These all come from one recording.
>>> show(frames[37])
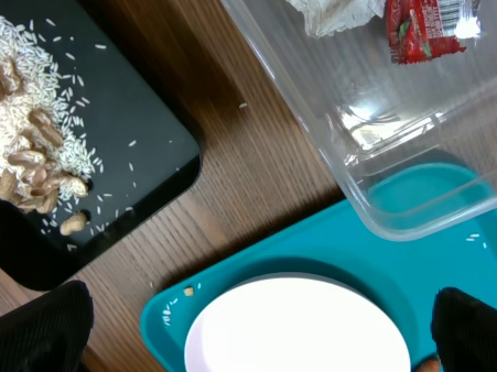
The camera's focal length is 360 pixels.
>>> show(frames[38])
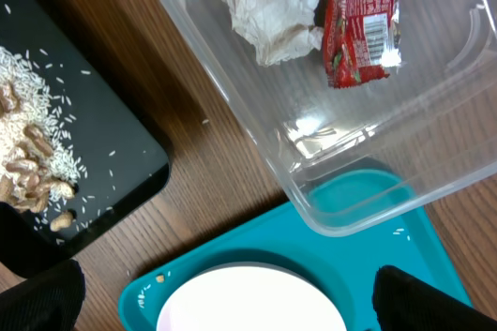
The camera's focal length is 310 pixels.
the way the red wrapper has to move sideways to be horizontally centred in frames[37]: left.
